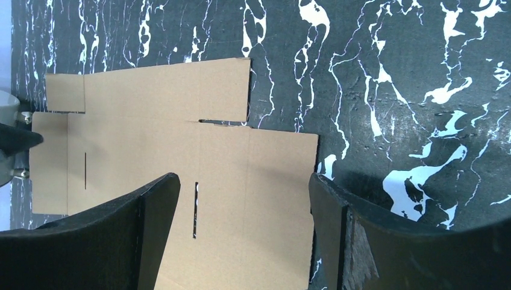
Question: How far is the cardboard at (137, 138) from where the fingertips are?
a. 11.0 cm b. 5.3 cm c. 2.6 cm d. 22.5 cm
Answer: d. 22.5 cm

